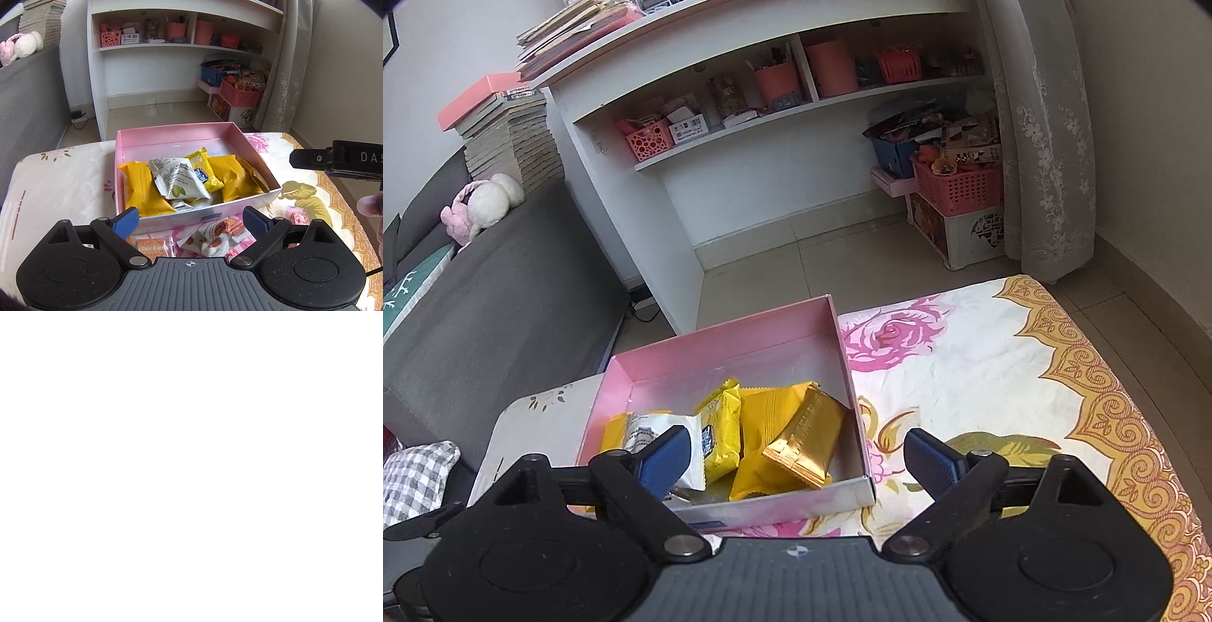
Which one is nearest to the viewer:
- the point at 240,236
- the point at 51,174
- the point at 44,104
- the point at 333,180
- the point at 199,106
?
the point at 240,236

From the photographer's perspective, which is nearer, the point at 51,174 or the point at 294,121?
the point at 51,174

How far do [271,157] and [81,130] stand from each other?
0.982 metres

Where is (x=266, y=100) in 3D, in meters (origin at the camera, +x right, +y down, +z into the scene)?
(0.385, -0.339, 0.830)

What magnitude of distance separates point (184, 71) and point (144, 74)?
0.271 metres

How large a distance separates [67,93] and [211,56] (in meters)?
0.958

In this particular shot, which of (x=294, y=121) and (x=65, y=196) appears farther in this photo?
(x=294, y=121)

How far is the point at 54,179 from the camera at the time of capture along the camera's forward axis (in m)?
0.273

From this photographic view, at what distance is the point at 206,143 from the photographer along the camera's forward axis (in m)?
0.393

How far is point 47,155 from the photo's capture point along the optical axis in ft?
1.019

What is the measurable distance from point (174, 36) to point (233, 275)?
105.3cm

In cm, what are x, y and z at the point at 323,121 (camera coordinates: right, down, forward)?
(69.4, -23.5, 73.7)

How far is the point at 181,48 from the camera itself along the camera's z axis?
950 mm

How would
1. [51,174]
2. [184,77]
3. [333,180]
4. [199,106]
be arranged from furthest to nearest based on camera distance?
[199,106] → [184,77] → [333,180] → [51,174]

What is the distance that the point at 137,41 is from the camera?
2.416 ft

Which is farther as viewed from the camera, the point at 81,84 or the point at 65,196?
the point at 81,84

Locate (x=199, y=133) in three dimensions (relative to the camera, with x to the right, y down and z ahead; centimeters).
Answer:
(1.5, -7.0, 38.9)

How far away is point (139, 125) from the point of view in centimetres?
98.6

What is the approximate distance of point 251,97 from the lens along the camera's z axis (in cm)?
89.8

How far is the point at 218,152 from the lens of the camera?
37.8cm

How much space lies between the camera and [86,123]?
3.072 feet

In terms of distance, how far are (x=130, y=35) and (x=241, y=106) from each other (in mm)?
724

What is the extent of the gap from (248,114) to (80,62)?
1.053m
